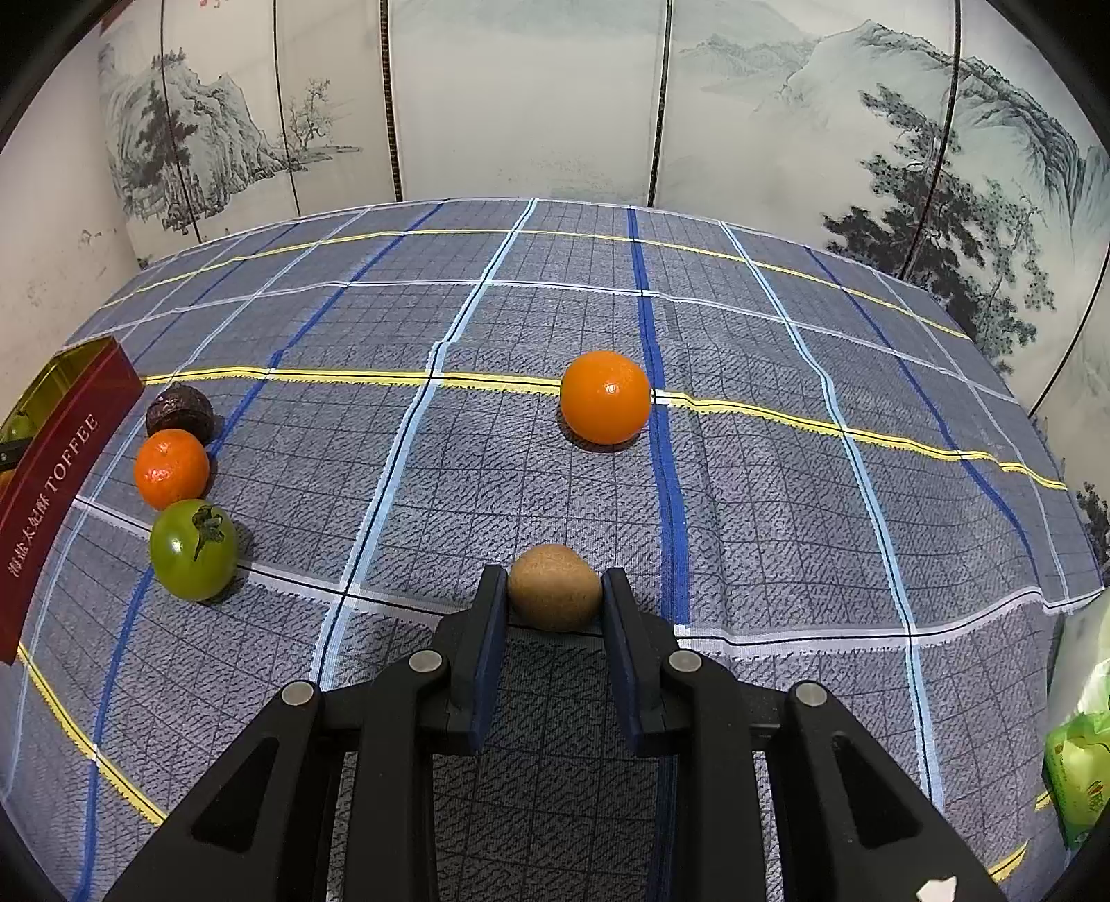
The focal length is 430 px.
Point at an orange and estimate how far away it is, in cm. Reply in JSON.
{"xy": [605, 397], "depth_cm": 14.7}
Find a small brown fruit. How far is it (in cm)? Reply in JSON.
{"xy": [553, 587], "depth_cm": 10.7}
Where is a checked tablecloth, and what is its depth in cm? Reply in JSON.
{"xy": [486, 334], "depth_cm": 21.7}
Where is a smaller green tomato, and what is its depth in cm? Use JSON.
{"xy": [193, 549], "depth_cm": 10.0}
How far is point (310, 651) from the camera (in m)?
0.110
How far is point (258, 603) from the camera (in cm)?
11.8
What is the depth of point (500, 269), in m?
0.272
